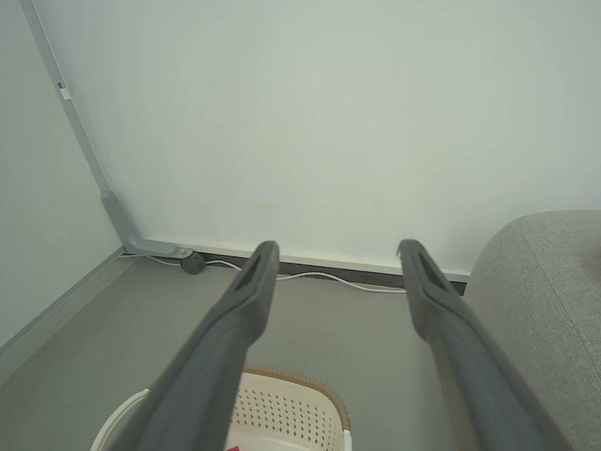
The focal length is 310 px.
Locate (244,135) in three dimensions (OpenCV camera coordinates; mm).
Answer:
(-105, -171, 599)

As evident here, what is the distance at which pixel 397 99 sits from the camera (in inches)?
18.96

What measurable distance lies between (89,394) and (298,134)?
579mm

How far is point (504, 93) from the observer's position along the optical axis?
0.430 meters

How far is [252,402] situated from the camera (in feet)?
1.442

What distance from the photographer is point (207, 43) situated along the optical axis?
0.523 m

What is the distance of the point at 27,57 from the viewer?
57.1 cm

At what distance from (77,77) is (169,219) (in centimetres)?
33.4

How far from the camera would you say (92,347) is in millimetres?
635

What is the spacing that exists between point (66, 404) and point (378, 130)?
27.58 inches

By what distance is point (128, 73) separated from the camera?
1.957ft

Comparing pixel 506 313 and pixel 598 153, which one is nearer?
pixel 506 313

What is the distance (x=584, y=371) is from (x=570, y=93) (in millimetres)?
398

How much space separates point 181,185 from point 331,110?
379 mm

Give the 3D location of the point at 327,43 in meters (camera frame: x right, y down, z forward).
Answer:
(0.042, -0.278, 0.468)

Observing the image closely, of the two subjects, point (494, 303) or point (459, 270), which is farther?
point (459, 270)

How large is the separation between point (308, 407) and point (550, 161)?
1.710 feet

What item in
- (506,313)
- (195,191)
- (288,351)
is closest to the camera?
(506,313)

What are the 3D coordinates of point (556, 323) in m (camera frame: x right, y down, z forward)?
(0.221, 0.085, 0.247)

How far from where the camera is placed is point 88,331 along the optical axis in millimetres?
669

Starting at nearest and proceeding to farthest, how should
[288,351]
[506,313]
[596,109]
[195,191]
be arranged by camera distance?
[506,313], [596,109], [288,351], [195,191]

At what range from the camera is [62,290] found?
2.199ft

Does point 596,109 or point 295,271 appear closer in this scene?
point 596,109
